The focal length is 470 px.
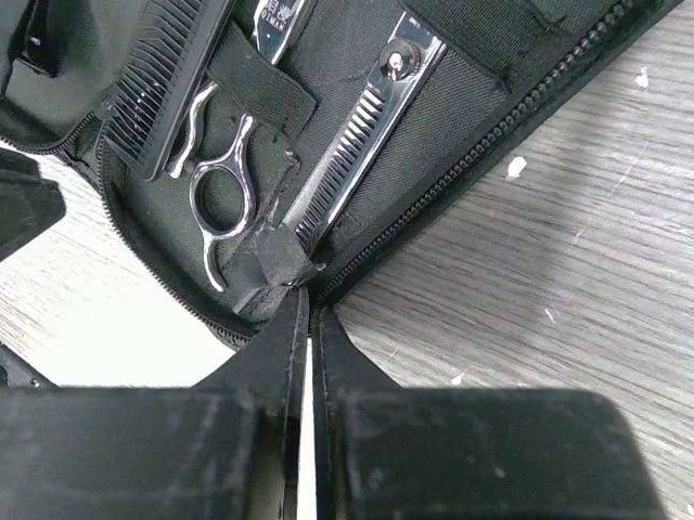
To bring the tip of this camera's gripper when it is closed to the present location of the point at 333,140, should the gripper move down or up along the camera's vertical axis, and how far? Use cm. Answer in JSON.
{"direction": "up", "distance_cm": 5.0}

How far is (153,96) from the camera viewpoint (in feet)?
0.469

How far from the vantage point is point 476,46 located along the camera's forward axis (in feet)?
0.345

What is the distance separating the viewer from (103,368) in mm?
230

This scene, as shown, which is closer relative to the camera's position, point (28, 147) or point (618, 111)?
point (618, 111)

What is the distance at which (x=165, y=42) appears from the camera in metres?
0.135

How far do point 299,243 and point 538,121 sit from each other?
0.069 meters

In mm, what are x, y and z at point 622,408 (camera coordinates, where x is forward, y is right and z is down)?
(118, 67, 37)

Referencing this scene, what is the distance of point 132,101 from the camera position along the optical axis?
14.8 centimetres

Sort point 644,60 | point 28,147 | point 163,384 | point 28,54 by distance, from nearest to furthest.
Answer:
point 644,60 < point 28,54 < point 28,147 < point 163,384

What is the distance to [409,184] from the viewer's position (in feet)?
0.401

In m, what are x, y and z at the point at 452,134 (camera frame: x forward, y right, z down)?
(0.114, 0.025, -0.030)

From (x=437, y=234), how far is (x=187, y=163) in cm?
8.4

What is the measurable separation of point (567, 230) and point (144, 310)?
16.7 centimetres

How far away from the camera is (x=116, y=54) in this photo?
15.2cm

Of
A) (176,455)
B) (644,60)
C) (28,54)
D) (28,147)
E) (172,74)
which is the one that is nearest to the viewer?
(176,455)

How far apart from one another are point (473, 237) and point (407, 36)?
5.2 centimetres

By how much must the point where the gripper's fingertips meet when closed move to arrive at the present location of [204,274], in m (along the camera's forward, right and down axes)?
(0.016, -0.040, -0.012)

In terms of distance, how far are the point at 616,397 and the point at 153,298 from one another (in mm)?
168

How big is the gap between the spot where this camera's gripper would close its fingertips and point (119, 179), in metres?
0.088

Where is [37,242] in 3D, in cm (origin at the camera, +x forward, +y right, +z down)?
(22.7, -15.7, -0.9)

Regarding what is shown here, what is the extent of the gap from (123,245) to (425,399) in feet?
0.621

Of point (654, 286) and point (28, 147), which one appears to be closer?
point (654, 286)

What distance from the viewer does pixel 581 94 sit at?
0.337 feet

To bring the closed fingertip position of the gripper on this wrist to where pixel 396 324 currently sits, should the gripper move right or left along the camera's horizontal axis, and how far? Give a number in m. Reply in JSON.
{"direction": "right", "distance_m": 0.026}

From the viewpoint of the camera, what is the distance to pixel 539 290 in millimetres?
119

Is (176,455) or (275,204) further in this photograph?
(275,204)
